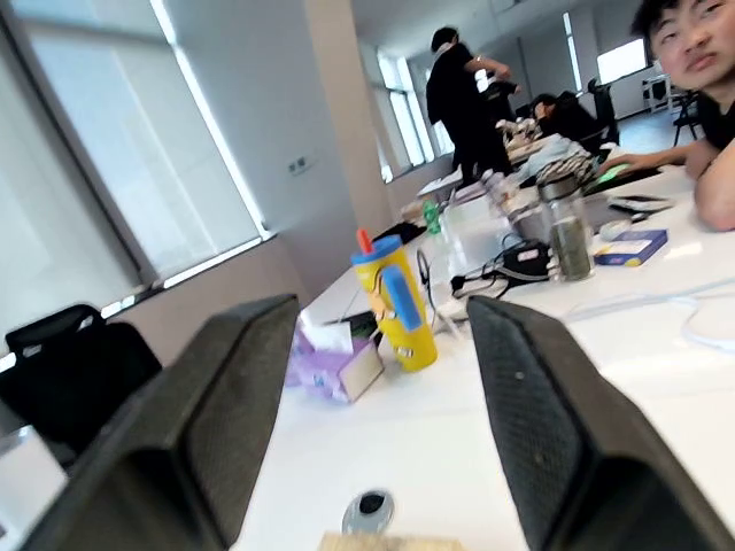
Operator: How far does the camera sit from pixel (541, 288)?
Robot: 65.9 centimeters
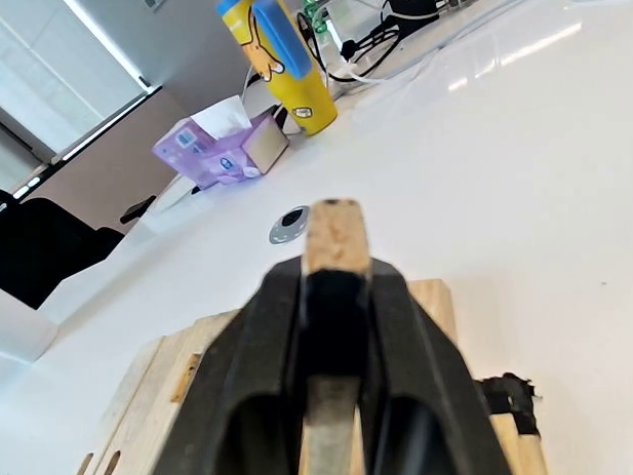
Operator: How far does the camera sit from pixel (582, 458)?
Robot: 10.4 centimeters
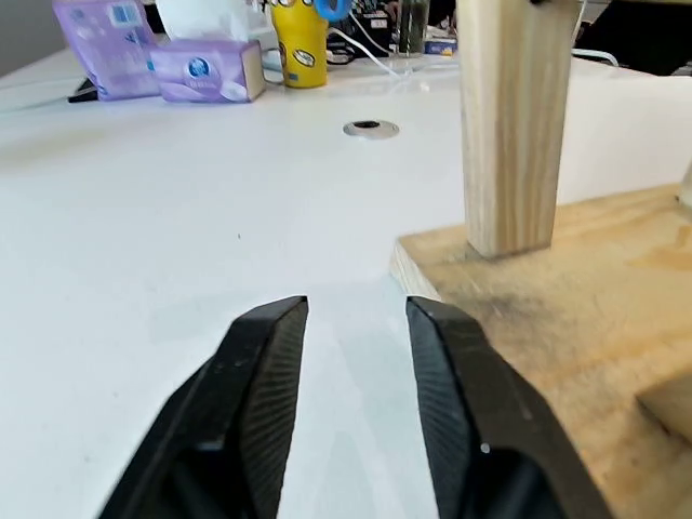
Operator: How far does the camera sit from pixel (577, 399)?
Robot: 10.1 centimeters
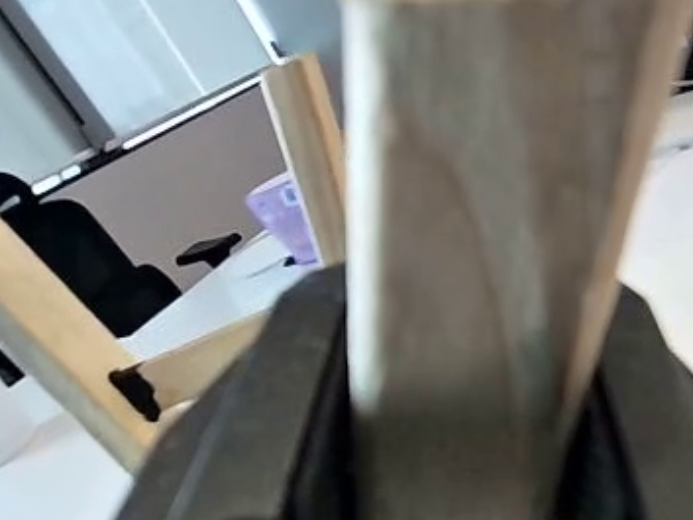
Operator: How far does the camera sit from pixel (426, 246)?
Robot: 5.5 centimeters
